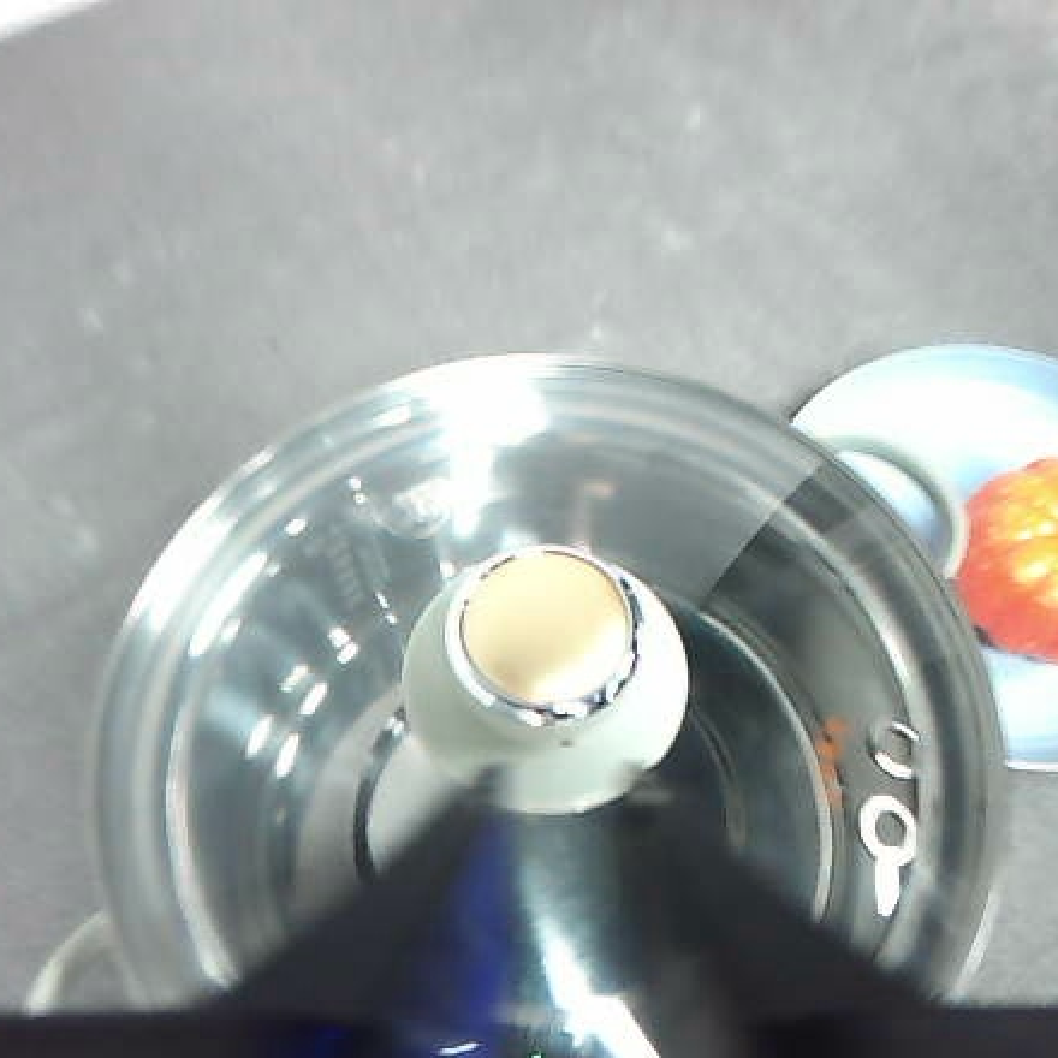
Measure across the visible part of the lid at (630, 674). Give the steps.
Real span ≈ 24.1 cm
Endpoints: (107, 682), (982, 669)
Span in pixels = √((982 - 107)² + (682 - 669)²) = 875 px
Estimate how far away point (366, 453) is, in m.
0.339
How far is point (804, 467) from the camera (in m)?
0.331
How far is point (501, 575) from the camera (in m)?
0.252
